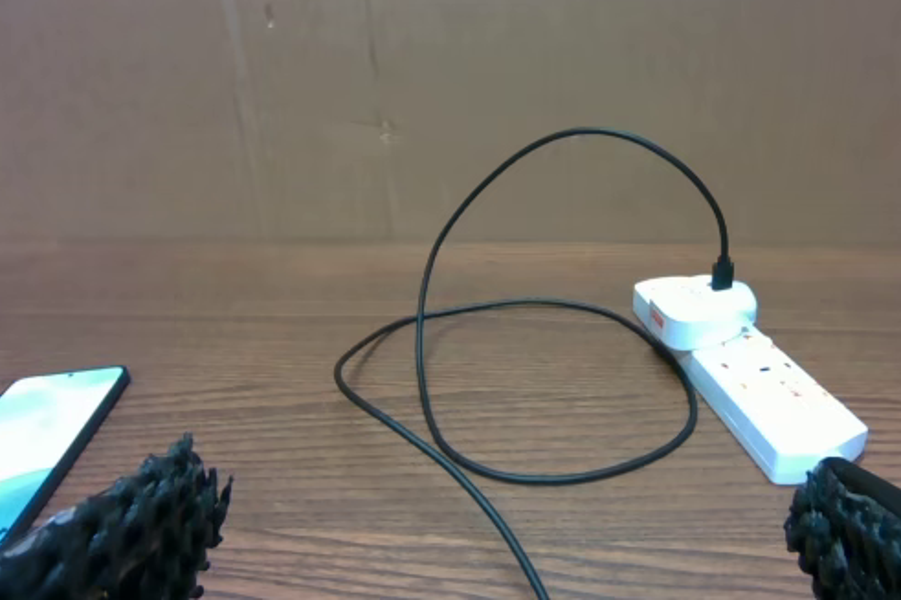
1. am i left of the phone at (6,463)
no
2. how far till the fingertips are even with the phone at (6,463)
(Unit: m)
approximately 0.191 meters
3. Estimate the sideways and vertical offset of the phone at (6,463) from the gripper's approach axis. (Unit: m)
left: 0.301 meters and down: 0.175 meters
